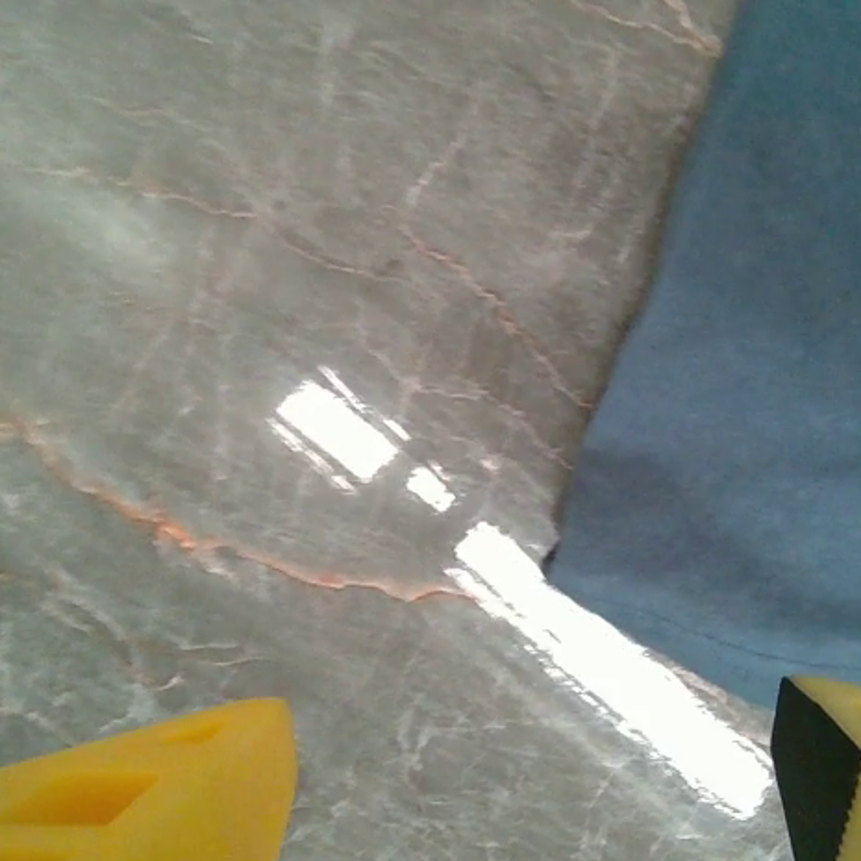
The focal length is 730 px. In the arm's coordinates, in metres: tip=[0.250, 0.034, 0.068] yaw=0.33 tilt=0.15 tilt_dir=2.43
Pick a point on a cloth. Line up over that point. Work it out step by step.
Cloth: at (850, 467)
Going straight down, the gripper lands at: (555, 524)
Offset right in the image ≈ 0.056 m
Offset up in the image ≈ 0.013 m
Image right, in the arm's axes = (cos(yaw), sin(yaw)) = (cos(0.33), sin(0.33)) = (0.946, 0.324)
Image up, in the arm's axes = (-sin(yaw), cos(yaw)) = (-0.324, 0.946)
Move = offset right × image right + offset up × image up = 0.056 × (0.946, 0.324) + 0.013 × (-0.324, 0.946) = (0.049, 0.030) m
New position = tip + move = (0.250, 0.034) + (0.049, 0.030) = (0.299, 0.064) m
Distance to move = √(0.049² + 0.030²) = 0.057 m
Lined up already (within 0.02 m)? 0.057 ≥ 0.02, so no
